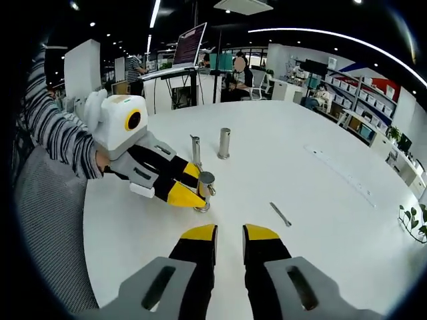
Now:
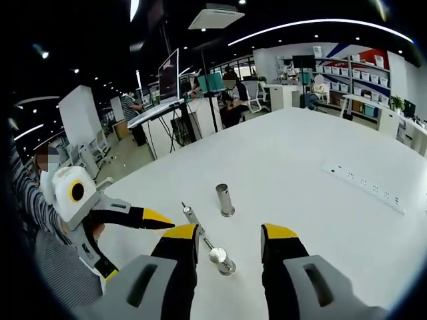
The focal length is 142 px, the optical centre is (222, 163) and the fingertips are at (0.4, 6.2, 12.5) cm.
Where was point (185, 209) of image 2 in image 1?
[193, 139]
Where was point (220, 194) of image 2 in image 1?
[222, 135]
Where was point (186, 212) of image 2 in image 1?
[194, 139]
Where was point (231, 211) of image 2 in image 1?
[226, 155]
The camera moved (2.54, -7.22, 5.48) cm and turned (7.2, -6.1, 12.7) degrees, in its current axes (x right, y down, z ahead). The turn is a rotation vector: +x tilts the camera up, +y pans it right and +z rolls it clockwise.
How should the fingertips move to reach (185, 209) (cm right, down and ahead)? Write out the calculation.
Same point in image 1: (193, 139)
Lens distortion: too large to triangulate
Estimated depth ≈ 19.4 cm
Right of the camera ≈ -5.4 cm
Down from the camera ≈ 6.8 cm
Offset = (right, down, depth) - fingertips = (-5.4, 6.8, 19.4) - (0.4, 6.2, 12.5) = (-5.8, 0.6, 6.9) cm
Would closing now pinch that exact spot? no
